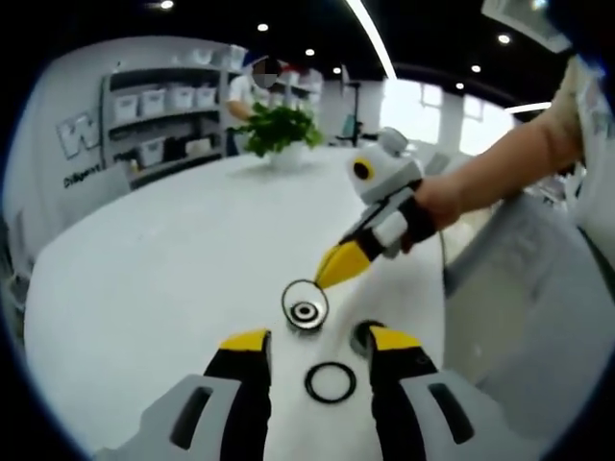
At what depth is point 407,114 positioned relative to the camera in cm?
386.0

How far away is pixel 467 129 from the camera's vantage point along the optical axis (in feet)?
10.922

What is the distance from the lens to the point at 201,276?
270mm

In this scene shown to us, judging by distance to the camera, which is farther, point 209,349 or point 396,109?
point 396,109

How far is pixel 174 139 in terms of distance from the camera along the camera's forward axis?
163.5cm

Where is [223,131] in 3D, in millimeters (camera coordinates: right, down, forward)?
(-1079, -1245, 2008)

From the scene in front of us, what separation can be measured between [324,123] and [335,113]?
1.308 feet

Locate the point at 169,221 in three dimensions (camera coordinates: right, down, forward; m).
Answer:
(-0.363, -0.038, 0.417)

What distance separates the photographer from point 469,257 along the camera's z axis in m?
0.260

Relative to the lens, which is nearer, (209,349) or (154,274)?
(209,349)

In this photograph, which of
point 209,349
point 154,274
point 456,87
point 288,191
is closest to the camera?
point 209,349

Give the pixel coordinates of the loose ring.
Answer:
(331, 381)

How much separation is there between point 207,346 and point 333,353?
0.446 ft

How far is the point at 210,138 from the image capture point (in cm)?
231.6

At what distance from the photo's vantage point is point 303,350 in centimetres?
18.6

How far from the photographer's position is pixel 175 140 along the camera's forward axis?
5.410ft

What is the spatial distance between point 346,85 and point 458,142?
3.693 meters

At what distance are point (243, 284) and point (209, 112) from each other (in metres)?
2.756
